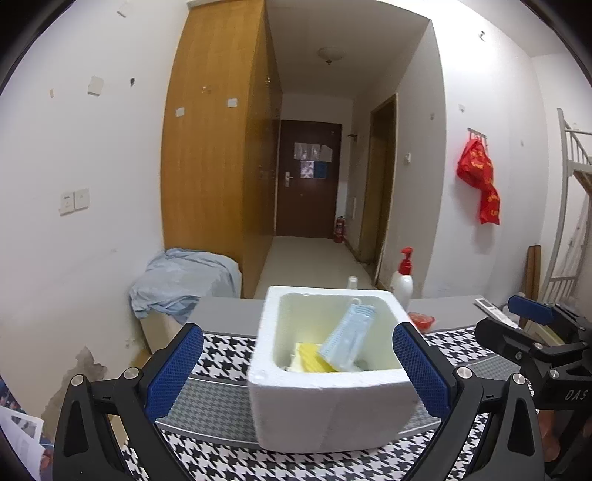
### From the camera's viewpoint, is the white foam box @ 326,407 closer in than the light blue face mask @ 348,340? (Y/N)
Y

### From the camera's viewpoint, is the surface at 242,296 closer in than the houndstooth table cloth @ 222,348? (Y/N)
N

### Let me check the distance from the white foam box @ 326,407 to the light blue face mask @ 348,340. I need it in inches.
roughly 4.2 in

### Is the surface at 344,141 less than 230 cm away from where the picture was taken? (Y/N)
N

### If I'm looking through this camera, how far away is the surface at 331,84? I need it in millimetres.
roughly 2695 mm

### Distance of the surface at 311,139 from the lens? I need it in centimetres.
roughly 348.7 cm

